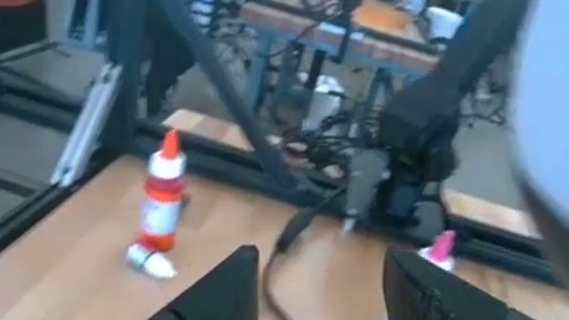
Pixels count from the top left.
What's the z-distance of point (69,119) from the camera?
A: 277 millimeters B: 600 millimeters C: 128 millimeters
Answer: B
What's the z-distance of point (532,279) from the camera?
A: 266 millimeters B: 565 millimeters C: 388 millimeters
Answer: B
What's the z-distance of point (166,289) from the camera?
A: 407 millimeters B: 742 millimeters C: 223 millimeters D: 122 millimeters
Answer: A
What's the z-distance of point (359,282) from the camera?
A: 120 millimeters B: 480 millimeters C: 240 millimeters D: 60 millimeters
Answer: B
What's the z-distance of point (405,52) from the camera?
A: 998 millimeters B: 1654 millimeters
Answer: B
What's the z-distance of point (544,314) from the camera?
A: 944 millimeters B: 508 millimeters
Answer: B
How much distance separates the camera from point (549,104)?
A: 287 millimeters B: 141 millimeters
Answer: B
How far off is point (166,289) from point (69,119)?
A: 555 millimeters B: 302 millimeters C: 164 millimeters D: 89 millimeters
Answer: B
